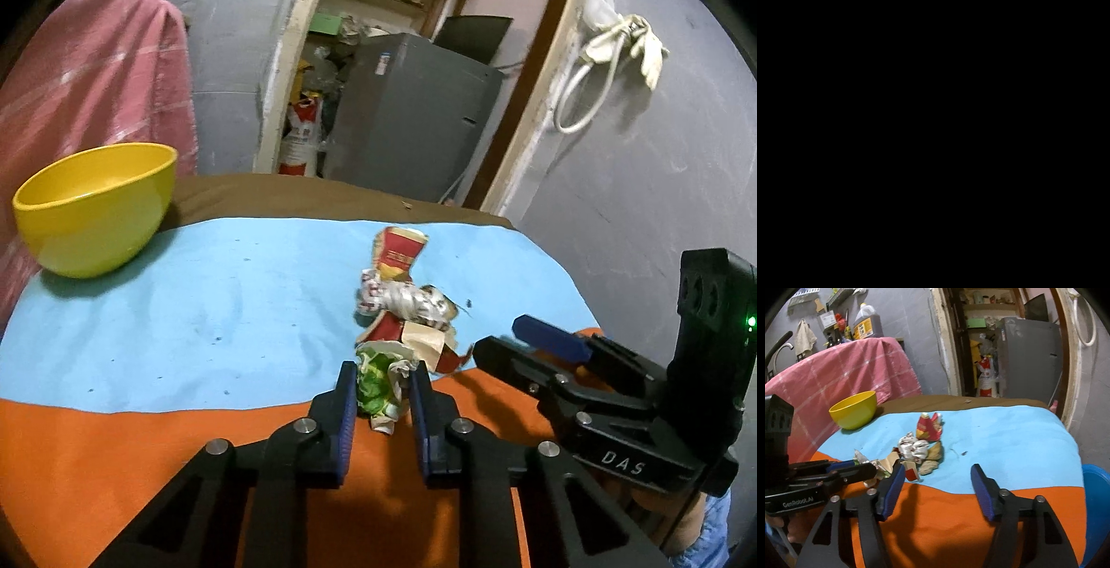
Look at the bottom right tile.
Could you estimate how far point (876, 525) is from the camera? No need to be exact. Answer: about 5cm
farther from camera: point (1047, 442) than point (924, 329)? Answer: no
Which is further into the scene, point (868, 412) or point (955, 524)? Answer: point (868, 412)
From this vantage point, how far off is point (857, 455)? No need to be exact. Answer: about 14cm
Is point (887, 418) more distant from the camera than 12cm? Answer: yes
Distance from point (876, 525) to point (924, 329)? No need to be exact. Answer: about 73cm
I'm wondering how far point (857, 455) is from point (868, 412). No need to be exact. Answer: about 17cm
